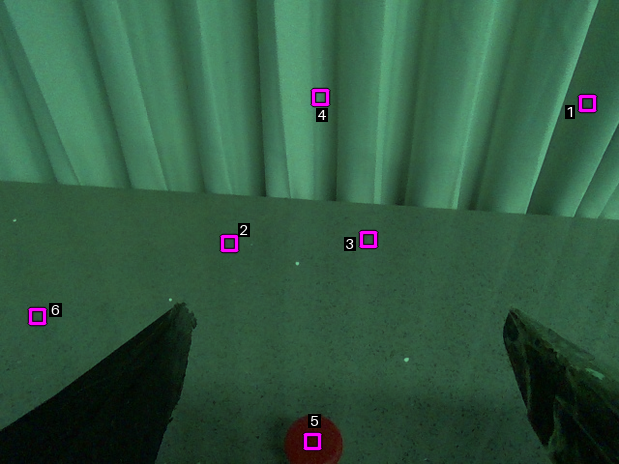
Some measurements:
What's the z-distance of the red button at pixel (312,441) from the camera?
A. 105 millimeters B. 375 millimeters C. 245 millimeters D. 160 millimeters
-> C.
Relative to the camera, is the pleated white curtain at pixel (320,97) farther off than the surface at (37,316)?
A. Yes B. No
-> A.
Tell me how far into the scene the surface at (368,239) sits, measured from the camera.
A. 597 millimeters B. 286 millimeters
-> A.
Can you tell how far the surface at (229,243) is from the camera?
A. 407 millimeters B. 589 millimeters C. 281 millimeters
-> B.
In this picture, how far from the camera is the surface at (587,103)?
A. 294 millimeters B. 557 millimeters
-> B.
